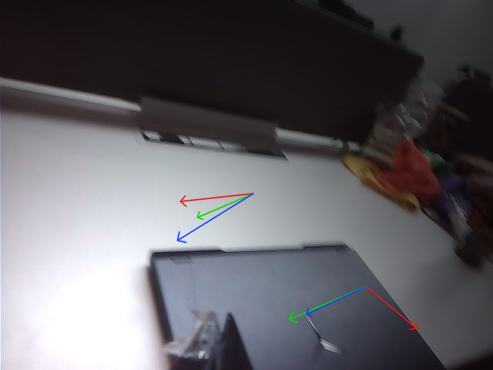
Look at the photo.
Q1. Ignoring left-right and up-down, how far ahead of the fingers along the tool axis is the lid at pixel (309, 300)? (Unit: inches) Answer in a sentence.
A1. That'd be 11.3 in.

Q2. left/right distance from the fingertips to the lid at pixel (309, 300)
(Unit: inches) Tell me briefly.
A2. 3.3 in to the right, approximately.

